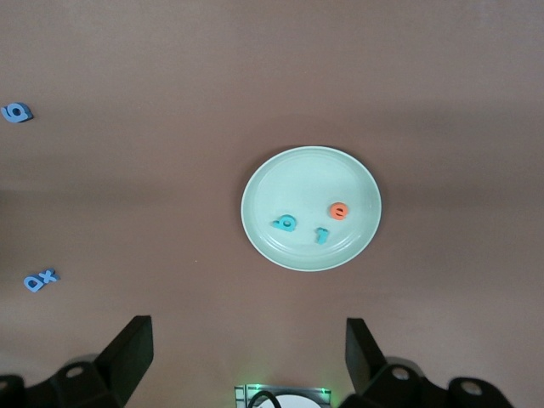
Please work out how wide the blue plate is.
Options: 0.196 m | 0.132 m

0.196 m

Looking at this photo, what's the depth of the blue plate?
Options: 0.468 m | 0.130 m | 0.246 m

0.468 m

